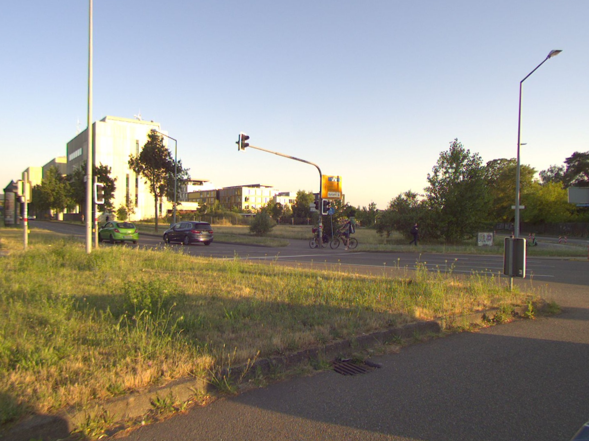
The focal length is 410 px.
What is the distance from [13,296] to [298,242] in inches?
965

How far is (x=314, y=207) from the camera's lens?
27235 mm

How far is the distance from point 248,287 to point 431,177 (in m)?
27.8

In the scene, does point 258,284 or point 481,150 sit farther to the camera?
point 481,150

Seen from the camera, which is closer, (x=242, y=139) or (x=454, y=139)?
(x=242, y=139)

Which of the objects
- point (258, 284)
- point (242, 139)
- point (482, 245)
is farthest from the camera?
point (482, 245)

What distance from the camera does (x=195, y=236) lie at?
86.0 ft

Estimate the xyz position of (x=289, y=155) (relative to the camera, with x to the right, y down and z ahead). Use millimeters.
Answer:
(-330, -3765, 24515)

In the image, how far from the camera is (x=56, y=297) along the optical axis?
6318mm

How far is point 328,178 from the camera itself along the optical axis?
26458mm

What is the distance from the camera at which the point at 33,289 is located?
6472 mm

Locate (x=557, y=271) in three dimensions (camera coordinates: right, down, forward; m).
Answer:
(8.81, 1.65, 14.20)

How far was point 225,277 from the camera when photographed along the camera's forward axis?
346 inches

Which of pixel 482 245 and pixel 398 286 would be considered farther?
pixel 482 245

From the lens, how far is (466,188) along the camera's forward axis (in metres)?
31.6

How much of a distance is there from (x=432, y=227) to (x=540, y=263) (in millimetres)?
15917

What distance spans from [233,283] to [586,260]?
18.0 meters

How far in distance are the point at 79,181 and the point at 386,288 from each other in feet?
229

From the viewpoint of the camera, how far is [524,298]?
24.6ft

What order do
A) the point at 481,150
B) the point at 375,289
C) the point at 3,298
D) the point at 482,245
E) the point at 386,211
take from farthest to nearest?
the point at 386,211
the point at 481,150
the point at 482,245
the point at 375,289
the point at 3,298

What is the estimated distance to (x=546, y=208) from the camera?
2695 inches

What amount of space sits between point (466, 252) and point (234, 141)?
13584 mm

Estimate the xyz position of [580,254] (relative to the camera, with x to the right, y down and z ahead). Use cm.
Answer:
(1550, 175, 2303)
